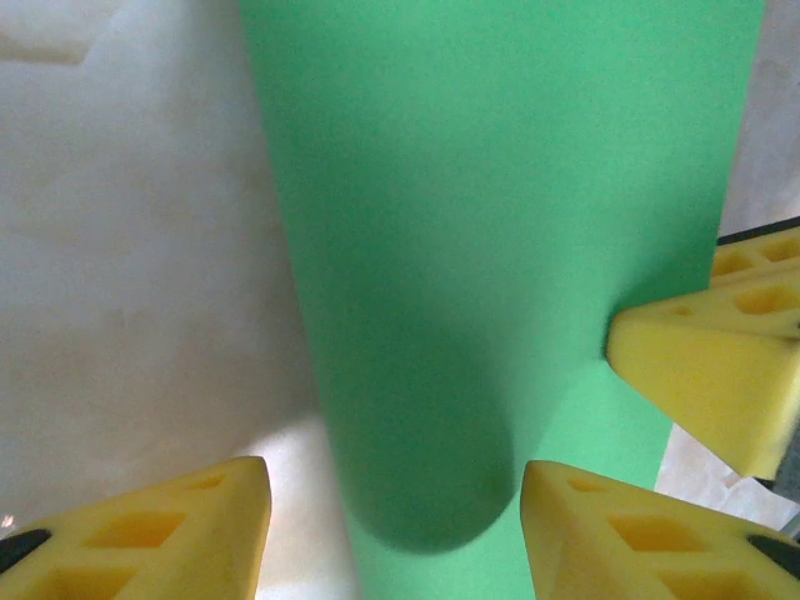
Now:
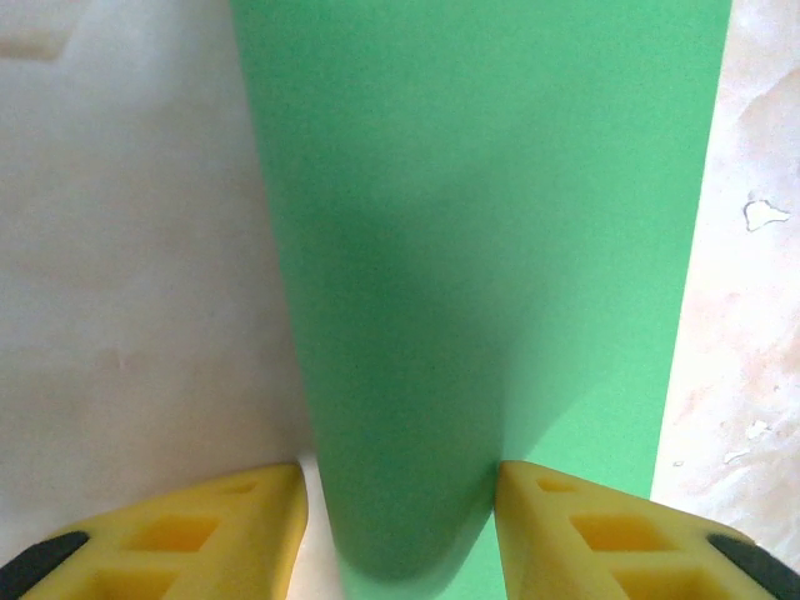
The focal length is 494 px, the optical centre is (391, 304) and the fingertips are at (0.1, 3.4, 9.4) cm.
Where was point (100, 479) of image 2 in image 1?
[104, 434]
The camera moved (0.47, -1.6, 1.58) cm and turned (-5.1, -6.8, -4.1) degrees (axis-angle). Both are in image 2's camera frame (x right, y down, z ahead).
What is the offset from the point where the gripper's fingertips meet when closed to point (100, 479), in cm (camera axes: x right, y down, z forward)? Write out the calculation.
Match in image 1: (104, 434)
Lens distortion: small
Corrected for the turn = (104, 434) rotated by (5.1, 6.8, 4.1) degrees = (175, 365)
Disparity in y = 365 - 479 = -114 px
Pixels from centre = 365 - 304 = 61 px
Depth = (focal length · move down - pixels from centre · move ahead) / disparity = (494 · (-1.6) - 61 · 1.58) / (-114) = (-790.4 - 96.38) / (-114) = -886.78 / (-114) = 7.8 cm
Right of the camera = (x - centre x) · depth / focal length = (100 - 391) · 7.8 / 494 = -4.6 cm
Down from the camera = (y - centre y) · depth / focal length = (479 - 304) · 7.8 / 494 = 2.8 cm
From the fingertips = (right, down, depth) - fingertips = (-4.6, 2.8, 7.8) - (0.1, 3.4, 9.4) = (-4.7, -0.6, -1.6) cm
If I closed now, would that point be between the fingertips? maybe
